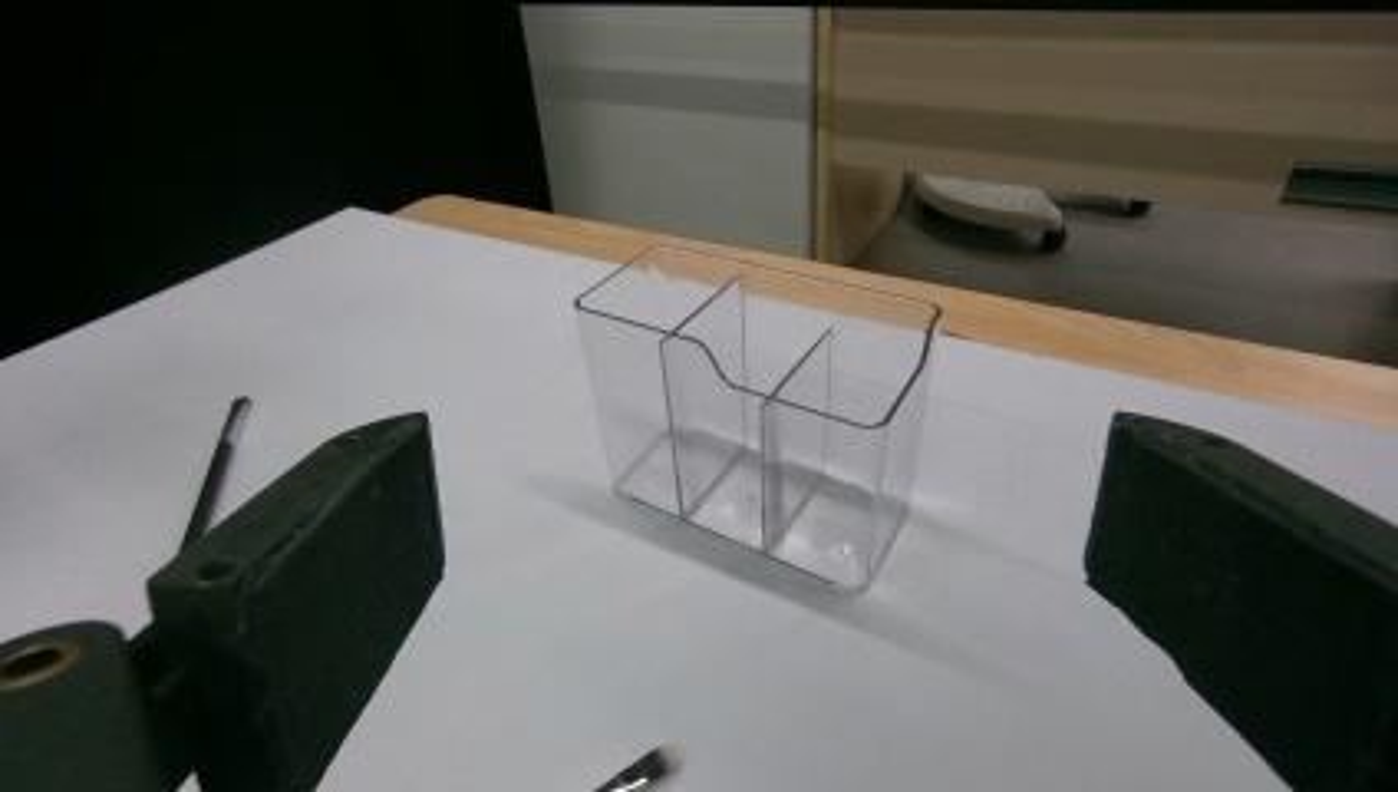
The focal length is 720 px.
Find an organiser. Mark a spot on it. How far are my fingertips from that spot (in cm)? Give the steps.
Where the fingertips would meet: at (754, 437), depth ≈ 11.2 cm
Organiser: at (759, 364), depth ≈ 31.8 cm
Ahead = object depth - fingertip depth = 31.8 - 11.2 = 20.6 cm
Right of the fingertips ≈ 1.9 cm
Down from the fingertips ≈ -2.0 cm
Distance = √(ahead² + right² + down²) = √(20.6² + 1.9² + (-2.0)²) = 20.8 cm
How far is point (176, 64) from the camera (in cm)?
112.5
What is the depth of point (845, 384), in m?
0.30
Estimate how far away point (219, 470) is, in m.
0.37
